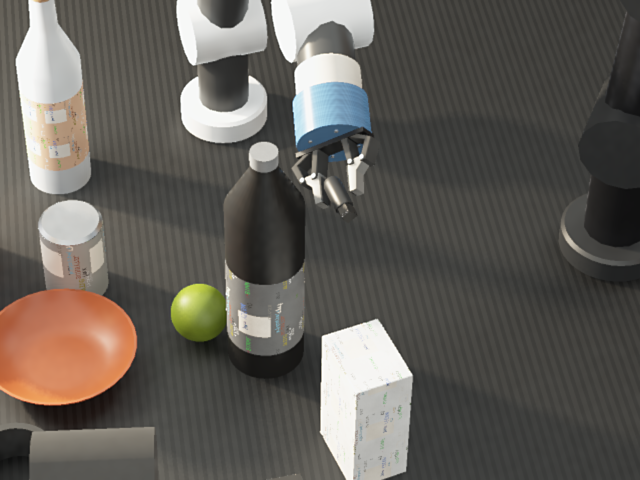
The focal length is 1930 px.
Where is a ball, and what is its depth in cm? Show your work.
Position in the image: (199, 312)
Edge pixels: (199, 284), (199, 341)
Size in pixels = 341 − 284 = 57 px
Real size ≈ 6.5 cm
Depth = focal length × real size ÷ size in pixels = 1930 × 6.5 ÷ 57 = 220.1 cm
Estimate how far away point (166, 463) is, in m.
2.115
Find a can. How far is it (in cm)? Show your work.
Position in the image: (73, 247)
Edge pixels: (68, 201), (76, 288)
Size in pixels = √((76 − 68)² + (288 − 201)²) = 87 px
Real size ≈ 10.1 cm
Depth = focal length × real size ÷ size in pixels = 1930 × 10.1 ÷ 87 = 224.1 cm
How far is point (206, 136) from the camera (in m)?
2.479
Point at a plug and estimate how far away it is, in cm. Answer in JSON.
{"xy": [340, 198], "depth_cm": 205.2}
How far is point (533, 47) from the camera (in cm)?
263.1
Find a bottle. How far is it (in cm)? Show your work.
Position in the image: (265, 268)
Edge pixels: (225, 260), (304, 260)
Size in pixels = 304 − 225 = 79 px
Real size ≈ 8.6 cm
Depth = focal length × real size ÷ size in pixels = 1930 × 8.6 ÷ 79 = 210.1 cm
